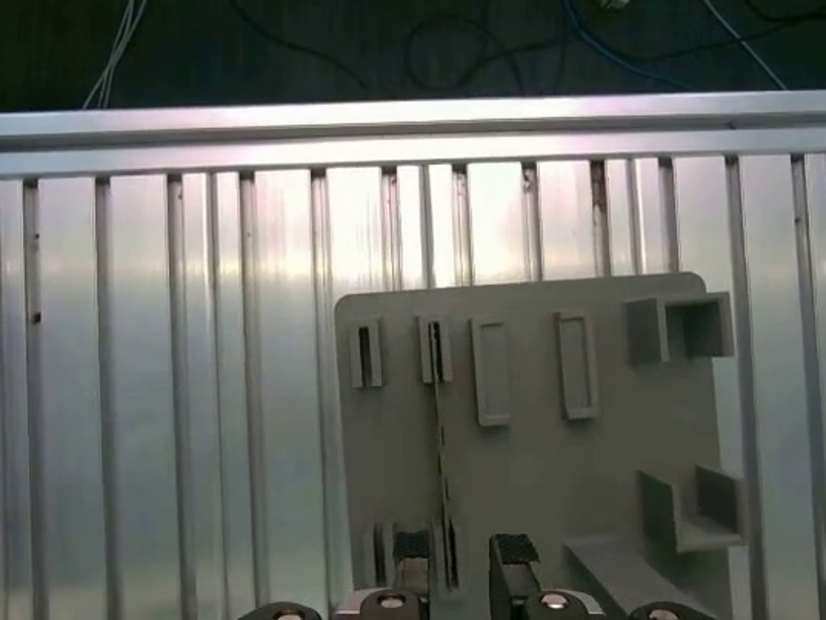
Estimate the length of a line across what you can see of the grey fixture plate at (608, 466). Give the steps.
Physical size ~ 20.5 cm
Opposite edges: (346, 475), (717, 450)
Apparent size = sqrt((717 - 346)**2 + (475 - 450)**2) = 372 px
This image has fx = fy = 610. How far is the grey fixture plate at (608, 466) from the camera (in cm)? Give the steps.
Depth = focal length * physical size / apparent size = 610 * 20.5 / 372 = 33.6 cm
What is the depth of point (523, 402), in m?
0.331
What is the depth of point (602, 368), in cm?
33.4
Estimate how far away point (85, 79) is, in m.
1.157
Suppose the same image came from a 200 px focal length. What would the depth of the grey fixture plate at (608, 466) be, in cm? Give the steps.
Depth = focal length * physical size / apparent size = 200 * 20.5 / 372 = 11.0 cm
